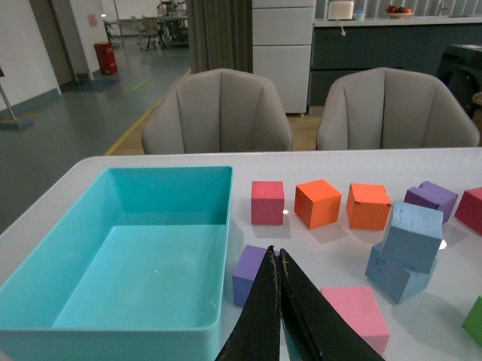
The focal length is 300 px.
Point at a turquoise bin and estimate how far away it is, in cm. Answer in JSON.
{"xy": [136, 249], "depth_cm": 50.7}
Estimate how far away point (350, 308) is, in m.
0.328
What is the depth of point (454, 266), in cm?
45.8
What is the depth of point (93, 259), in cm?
48.6
